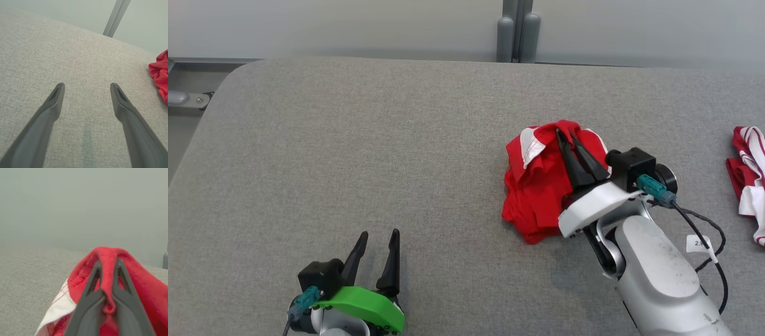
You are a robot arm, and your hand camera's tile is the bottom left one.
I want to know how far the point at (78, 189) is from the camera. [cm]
72.1
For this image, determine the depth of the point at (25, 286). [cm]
36.1
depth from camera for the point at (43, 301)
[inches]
12.6
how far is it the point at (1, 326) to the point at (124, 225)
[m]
0.512
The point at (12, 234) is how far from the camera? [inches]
41.4
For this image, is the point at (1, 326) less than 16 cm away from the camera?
no
